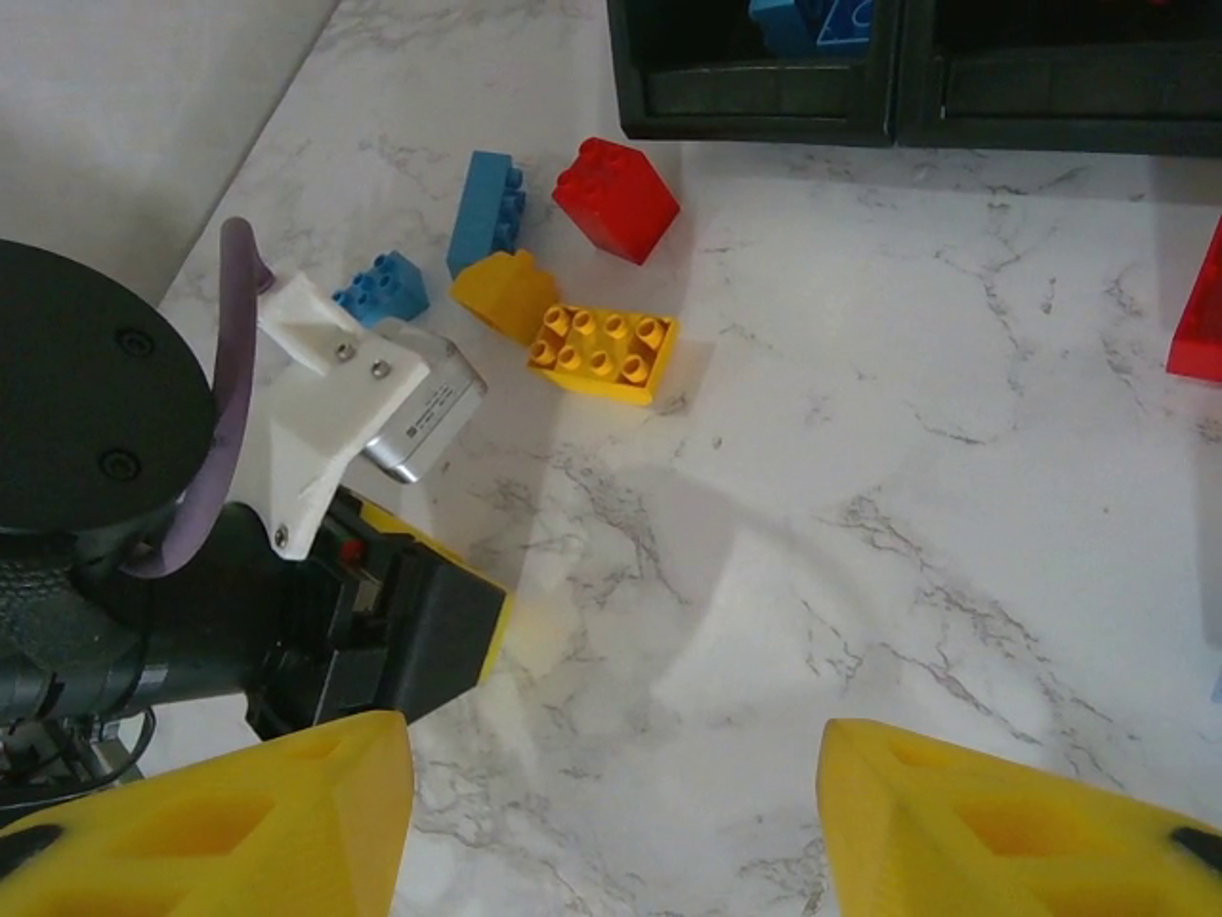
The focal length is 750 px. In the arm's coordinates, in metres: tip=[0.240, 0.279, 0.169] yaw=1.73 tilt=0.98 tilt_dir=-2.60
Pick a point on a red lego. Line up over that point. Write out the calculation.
Red lego: pixel (608, 191)
Going straight down, the gripper lands at: (883, 797)
Offset right in the image ≈ -0.063 m
Offset up in the image ≈ 0.223 m
Image right, in the arm's axes = (cos(yaw), sin(yaw)) = (cos(1.73), sin(1.73)) = (-0.159, 0.987)
Image up, in the arm's axes = (-sin(yaw), cos(yaw)) = (-0.987, -0.159)
Move = offset right × image right + offset up × image up = -0.063 × (-0.159, 0.987) + 0.223 × (-0.987, -0.159) = (-0.210, -0.098) m
Goal = tip + move = (0.240, 0.279) + (-0.210, -0.098) = (0.030, 0.181) m
Length of the move = √((-0.210)² + (-0.098)²) = 0.232 m
Lined up to begin with (within 0.02 m)? 0.232 ≥ 0.02, so no
